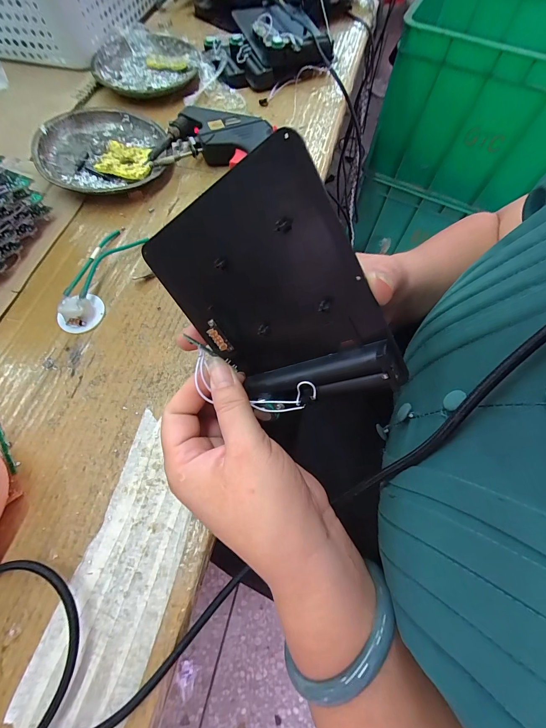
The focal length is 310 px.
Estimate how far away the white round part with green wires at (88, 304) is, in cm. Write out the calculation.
Endpoints: (121, 230), (63, 331)
True size ≈ 11.4 cm
Apparent size = sqrt((121 - 63)^2 + (331 - 230)^2) = 116 px
Distance from the camera = focal length * true size / apparent size = 310 * 11.4 / 116 = 30.5 cm
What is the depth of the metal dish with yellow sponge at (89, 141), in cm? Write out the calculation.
Endpoints: (33, 136), (163, 136)
True size ≈ 15.2 cm
Apparent size = 163 - 33 = 130 px
Distance from the camera = focal length * true size / apparent size = 310 * 15.2 / 130 = 36.2 cm
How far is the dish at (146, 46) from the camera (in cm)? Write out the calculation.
Endpoints: (91, 62), (199, 62)
True size ≈ 15.0 cm
Apparent size = 199 - 91 = 108 px
Distance from the camera = focal length * true size / apparent size = 310 * 15.0 / 108 = 43.1 cm
